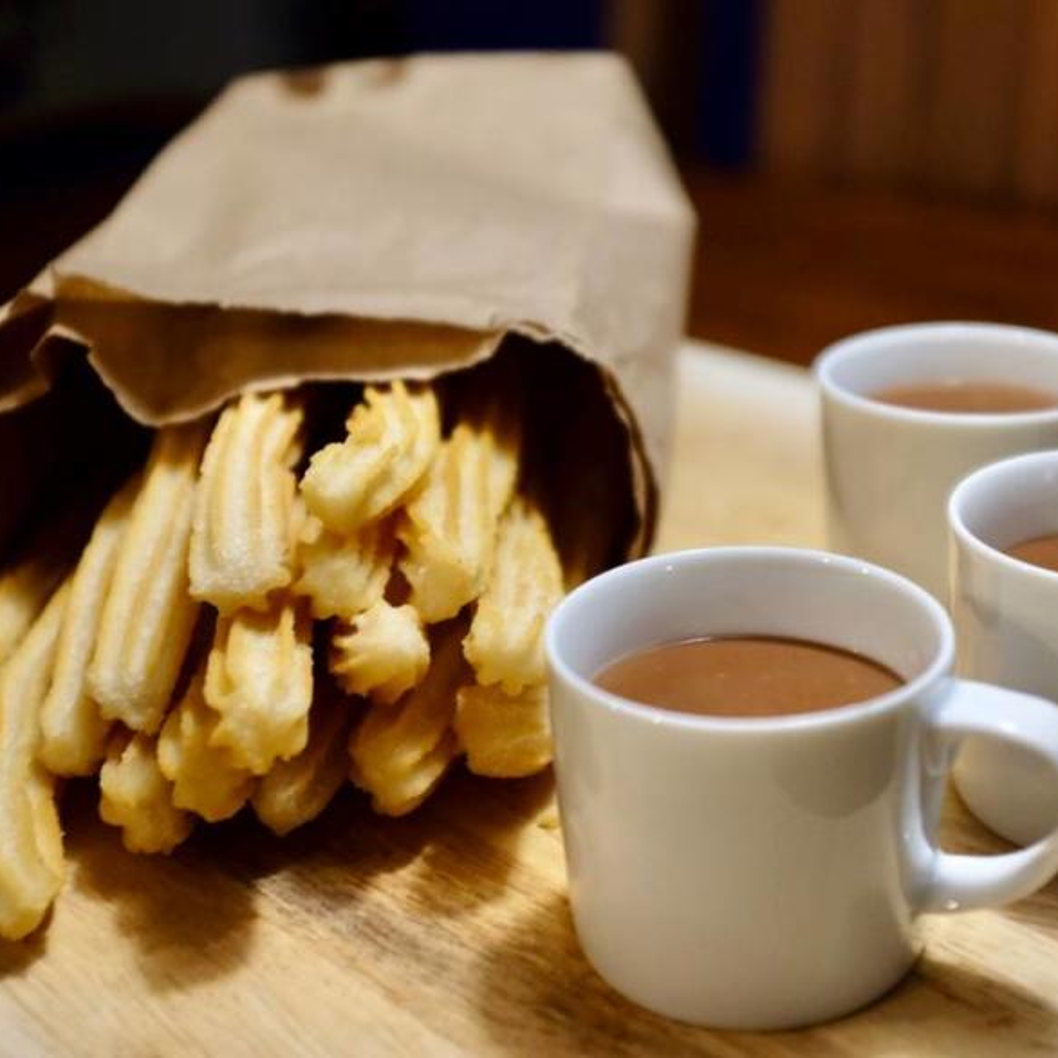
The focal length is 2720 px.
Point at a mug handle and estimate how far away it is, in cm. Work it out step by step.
Position in the image: (1031, 737)
Edges: (979, 907), (1020, 694)
Apparent span = √((1020 − 979)² + (907 − 694)²) = 217 px
Actual span ≈ 3.7 cm
Distance from the camera = focal length × actual span ÷ apparent span = 2720 × 3.7 ÷ 217 = 46.4 cm
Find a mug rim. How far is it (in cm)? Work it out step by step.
Position in the image: (751, 723)
Edges: (546, 643), (954, 647)
Apparent span = √((954 − 546)² + (647 − 643)²) = 408 px
Actual span ≈ 6.8 cm
Distance from the camera = focal length × actual span ÷ apparent span = 2720 × 6.8 ÷ 408 = 45.3 cm
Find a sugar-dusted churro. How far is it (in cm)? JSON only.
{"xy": [11, 797], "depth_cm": 50.2}
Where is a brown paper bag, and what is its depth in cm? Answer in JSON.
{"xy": [349, 282], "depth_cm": 59.3}
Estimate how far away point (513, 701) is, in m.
0.515
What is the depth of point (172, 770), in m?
0.493
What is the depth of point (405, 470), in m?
0.524
